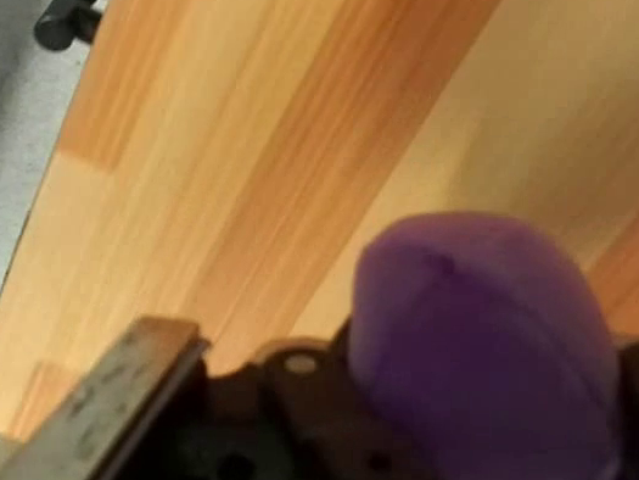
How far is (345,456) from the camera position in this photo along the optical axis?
100mm

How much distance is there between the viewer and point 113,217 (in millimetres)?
227

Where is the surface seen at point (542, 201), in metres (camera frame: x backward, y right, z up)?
(-0.220, 0.054, 0.009)

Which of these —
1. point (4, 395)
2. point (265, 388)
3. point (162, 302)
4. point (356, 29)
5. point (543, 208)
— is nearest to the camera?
point (265, 388)

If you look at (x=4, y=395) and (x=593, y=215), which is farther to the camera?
(x=4, y=395)

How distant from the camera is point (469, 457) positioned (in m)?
0.098

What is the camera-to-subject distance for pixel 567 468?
0.111m

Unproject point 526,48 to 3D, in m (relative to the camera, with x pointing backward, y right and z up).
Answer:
(-0.199, 0.046, 0.043)

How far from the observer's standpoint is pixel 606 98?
0.205m

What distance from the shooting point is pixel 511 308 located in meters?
0.122

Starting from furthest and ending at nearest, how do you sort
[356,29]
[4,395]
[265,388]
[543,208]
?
[4,395] → [543,208] → [356,29] → [265,388]

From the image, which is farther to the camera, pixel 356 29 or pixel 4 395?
pixel 4 395

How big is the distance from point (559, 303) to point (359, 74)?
0.305 feet

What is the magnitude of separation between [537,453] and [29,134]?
2.764 ft

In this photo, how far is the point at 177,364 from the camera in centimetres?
12.2

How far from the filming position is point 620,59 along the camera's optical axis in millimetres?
200

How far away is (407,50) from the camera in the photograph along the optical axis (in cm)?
19.9

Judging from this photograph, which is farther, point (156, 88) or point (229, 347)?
point (229, 347)

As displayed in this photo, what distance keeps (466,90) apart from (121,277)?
0.103m

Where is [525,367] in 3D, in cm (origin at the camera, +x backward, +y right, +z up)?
(-11.8, 2.7, -1.7)

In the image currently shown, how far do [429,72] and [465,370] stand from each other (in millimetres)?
101

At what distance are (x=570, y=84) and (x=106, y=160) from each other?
0.363 ft

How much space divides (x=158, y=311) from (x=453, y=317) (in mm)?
137
